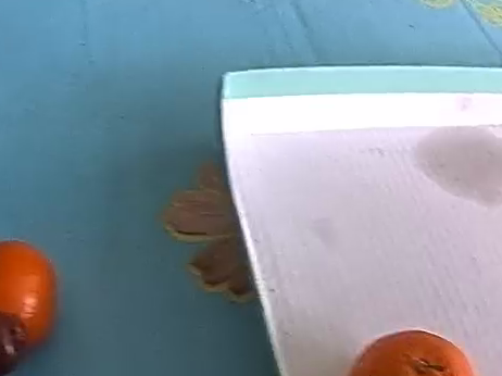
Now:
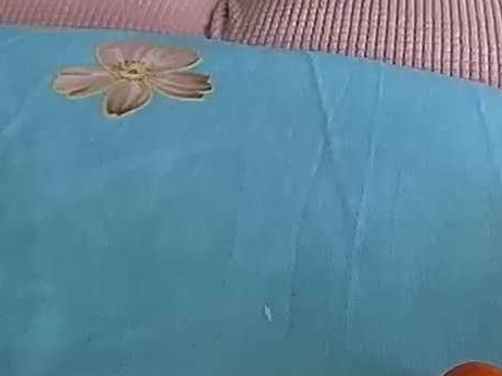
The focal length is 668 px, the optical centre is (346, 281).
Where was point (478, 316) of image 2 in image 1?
[47, 198]
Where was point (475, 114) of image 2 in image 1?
[79, 3]
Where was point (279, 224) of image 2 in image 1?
out of view
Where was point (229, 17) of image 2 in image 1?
out of view
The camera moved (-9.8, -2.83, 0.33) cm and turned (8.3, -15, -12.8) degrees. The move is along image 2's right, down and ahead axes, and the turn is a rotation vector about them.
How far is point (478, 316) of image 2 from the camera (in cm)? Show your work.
Match in image 1: (47, 198)
Lens distortion: too large to triangulate
Depth by eye ≈ 26.4 cm
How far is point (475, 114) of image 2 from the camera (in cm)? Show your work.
Match in image 1: (79, 3)
Lens distortion: too large to triangulate
Depth by eye ≈ 36.6 cm
